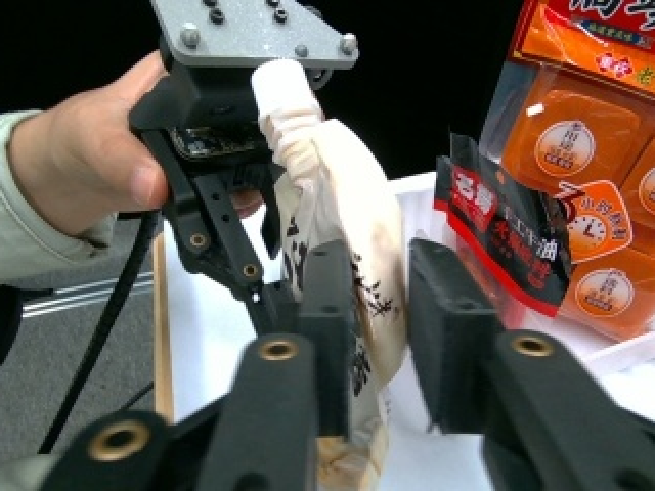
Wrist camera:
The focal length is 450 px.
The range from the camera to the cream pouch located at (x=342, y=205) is 12.1 cm.
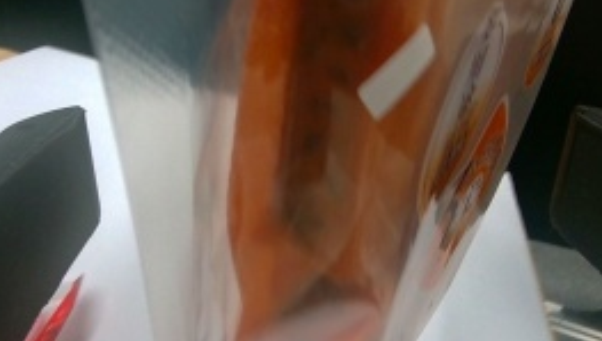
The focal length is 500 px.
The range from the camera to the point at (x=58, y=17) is 112.4 cm.
